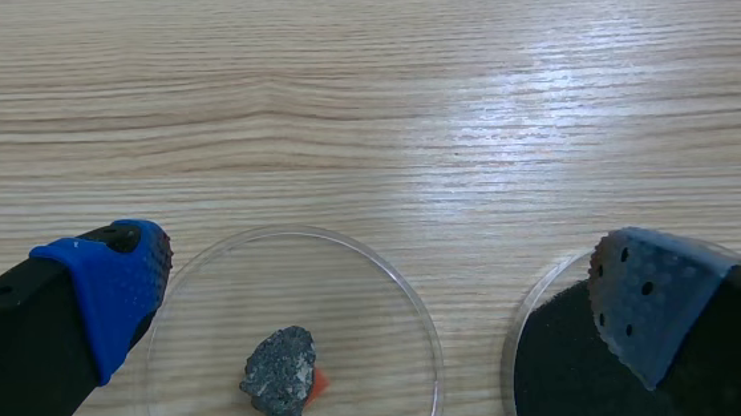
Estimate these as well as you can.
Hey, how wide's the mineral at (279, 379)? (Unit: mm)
20 millimetres
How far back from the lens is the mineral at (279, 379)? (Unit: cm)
15.0 centimetres
